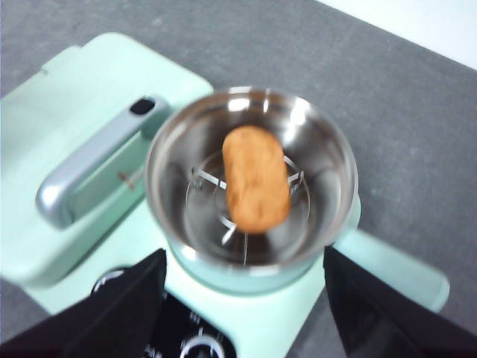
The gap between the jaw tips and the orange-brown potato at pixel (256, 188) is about 0.123m.
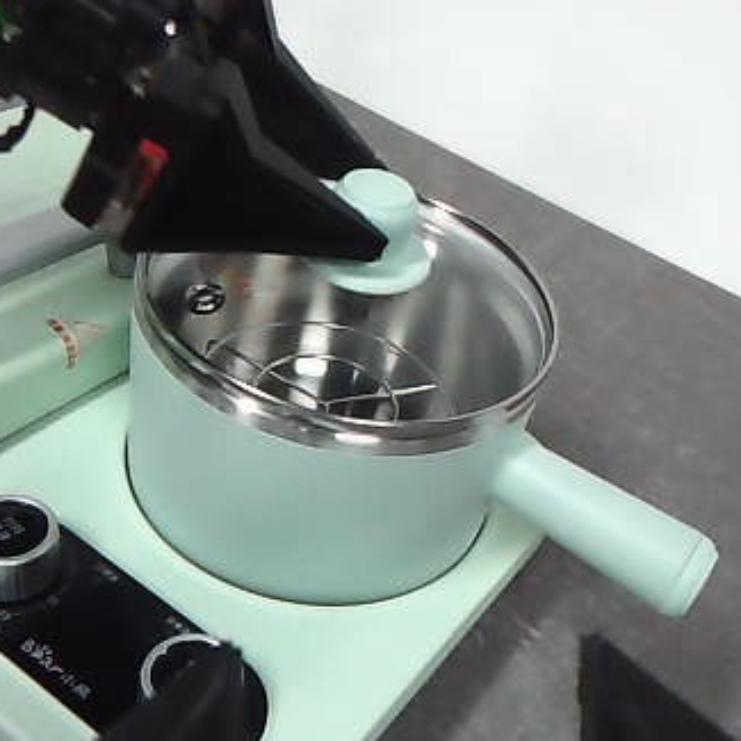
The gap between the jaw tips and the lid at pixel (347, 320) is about 0.314m.
